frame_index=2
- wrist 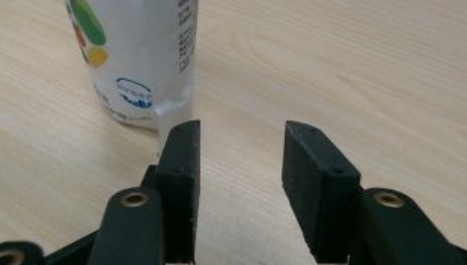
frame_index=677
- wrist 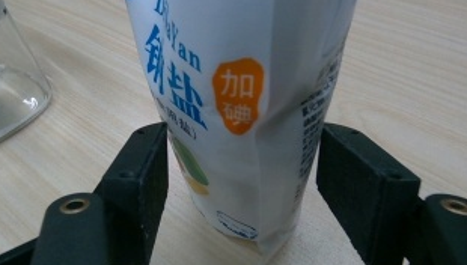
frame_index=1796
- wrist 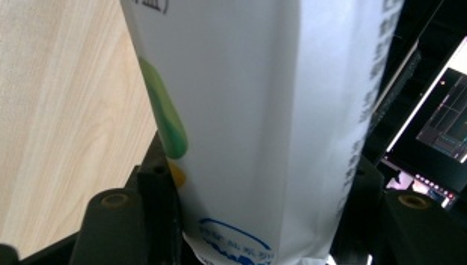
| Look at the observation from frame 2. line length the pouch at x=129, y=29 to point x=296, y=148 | 67 millimeters |
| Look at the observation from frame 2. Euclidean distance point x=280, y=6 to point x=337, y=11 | 51 millimeters |
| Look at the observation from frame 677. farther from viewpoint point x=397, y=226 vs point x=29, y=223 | point x=29, y=223 |
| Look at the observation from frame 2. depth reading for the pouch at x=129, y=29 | 108 millimeters |
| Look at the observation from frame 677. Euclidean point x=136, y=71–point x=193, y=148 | 178 millimeters |
